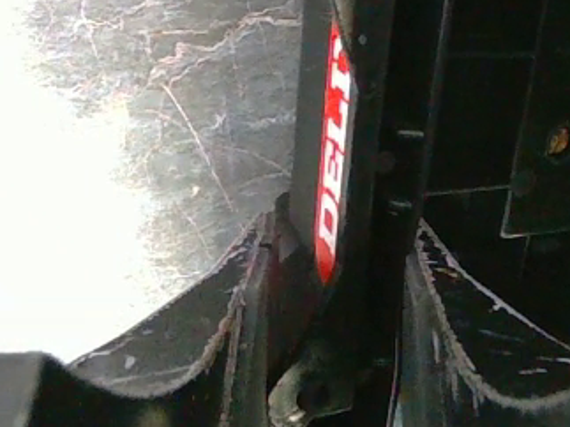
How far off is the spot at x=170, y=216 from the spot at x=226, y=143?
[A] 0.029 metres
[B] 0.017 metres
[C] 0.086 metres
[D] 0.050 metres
A
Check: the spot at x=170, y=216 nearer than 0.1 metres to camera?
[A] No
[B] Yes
A
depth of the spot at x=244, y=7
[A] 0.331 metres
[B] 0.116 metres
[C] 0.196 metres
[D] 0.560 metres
C
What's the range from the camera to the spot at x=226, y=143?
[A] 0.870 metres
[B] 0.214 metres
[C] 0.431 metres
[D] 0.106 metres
B
